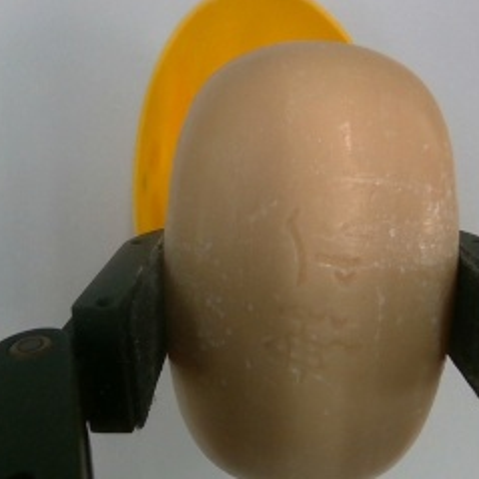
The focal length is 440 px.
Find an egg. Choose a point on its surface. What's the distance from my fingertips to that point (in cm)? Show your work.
Where the fingertips would meet: at (302, 263), depth ≈ 11.2 cm
Egg: at (311, 227), depth ≈ 6.5 cm
Forward = object depth - fingertip depth = 6.5 - 11.2 = -4.7 cm
Right of the fingertips ≈ -0.2 cm
Down from the fingertips ≈ -0.8 cm
Total distance = sqrt(forward^2 + right^2 + down^2) = sqrt((-4.7)^2 + (-0.2)^2 + (-0.8)^2) = 4.8 cm
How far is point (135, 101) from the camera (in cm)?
17.1
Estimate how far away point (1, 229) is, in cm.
16.8
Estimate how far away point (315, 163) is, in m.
0.064
